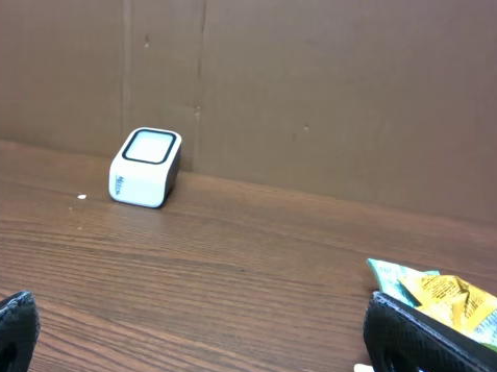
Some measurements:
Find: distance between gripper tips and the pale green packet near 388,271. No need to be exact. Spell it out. Three hundred thirty-nine millimetres.
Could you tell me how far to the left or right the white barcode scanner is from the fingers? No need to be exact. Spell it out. Left eighty-five millimetres.
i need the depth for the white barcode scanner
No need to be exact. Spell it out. Five hundred nineteen millimetres.
